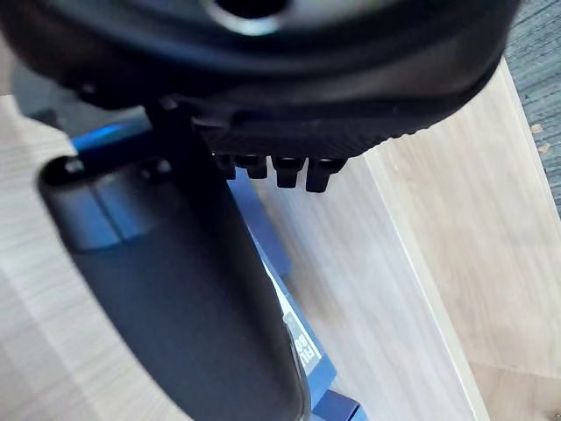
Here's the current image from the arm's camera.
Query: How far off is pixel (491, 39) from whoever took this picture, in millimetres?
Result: approx. 48 mm
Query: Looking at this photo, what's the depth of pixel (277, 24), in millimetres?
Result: approx. 42 mm
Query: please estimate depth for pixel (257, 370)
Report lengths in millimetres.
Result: approx. 64 mm
